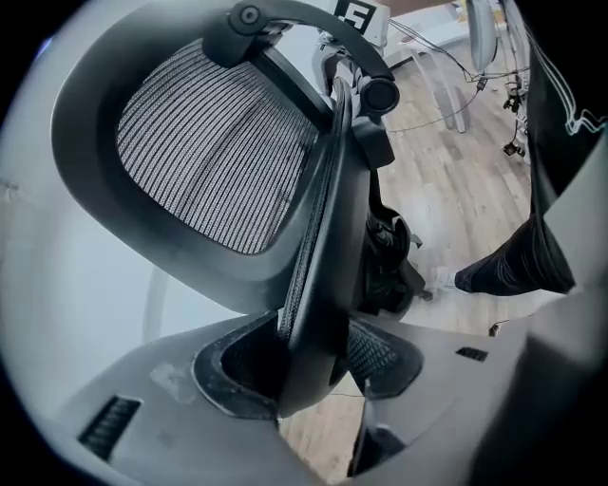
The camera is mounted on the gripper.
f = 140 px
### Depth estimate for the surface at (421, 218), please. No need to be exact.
82 centimetres.

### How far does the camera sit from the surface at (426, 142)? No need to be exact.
88 centimetres.

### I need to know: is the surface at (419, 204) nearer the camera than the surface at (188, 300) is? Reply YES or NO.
YES.

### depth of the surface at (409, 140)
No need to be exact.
101 centimetres.

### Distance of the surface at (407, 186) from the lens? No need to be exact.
95 centimetres.

